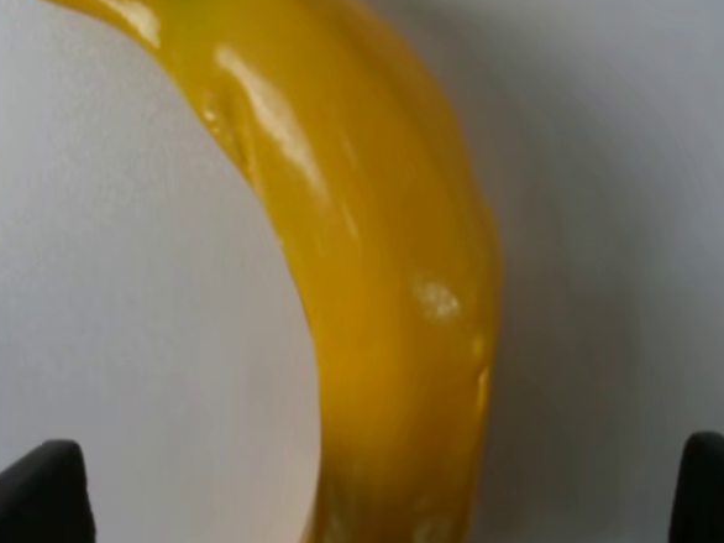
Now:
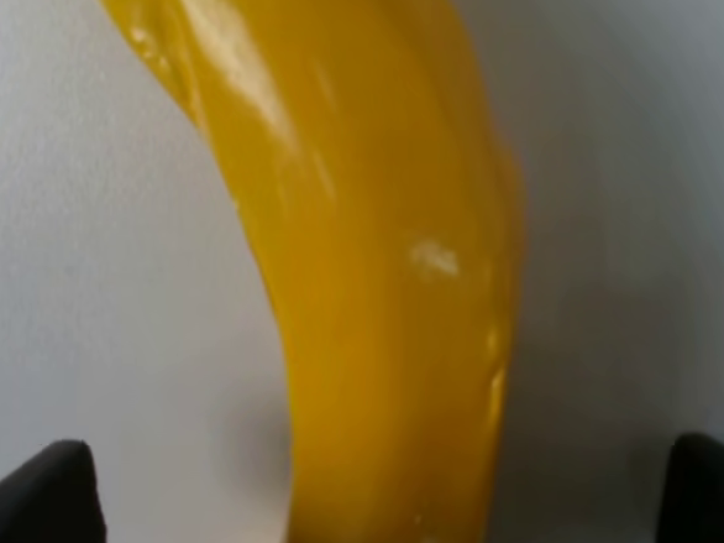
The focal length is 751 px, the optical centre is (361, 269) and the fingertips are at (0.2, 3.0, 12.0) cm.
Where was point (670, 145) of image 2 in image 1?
[614, 192]
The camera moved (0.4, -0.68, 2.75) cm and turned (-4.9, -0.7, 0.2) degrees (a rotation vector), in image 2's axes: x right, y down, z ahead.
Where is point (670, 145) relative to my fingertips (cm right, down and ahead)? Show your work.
Match in image 1: (614, 192)
Lens distortion: small
Corrected for the turn = (614, 192) rotated by (4.9, 0.7, -0.2) degrees = (627, 125)
Shift in x = 627 - 670 = -43 px
Pixels from centre = 627 - 361 = 266 px
Depth = (focal length · move right - pixels from centre · move ahead) / shift = (751 · 0.4 - 266 · 2.75) / (-43) = (300.4 - 731.5) / (-43) = -431.1 / (-43) = 10.0 cm
Right of the camera = (x - centre x) · depth / focal length = (670 - 361) · 10.0 / 751 = 4.1 cm
Down from the camera = (y - centre y) · depth / focal length = (145 - 269) · 10.0 / 751 = -1.7 cm
Offset = (right, down, depth) - fingertips = (4.1, -1.7, 10.0) - (0.2, 3.0, 12.0) = (3.9, -4.7, -2.0) cm
Between the fingers? no
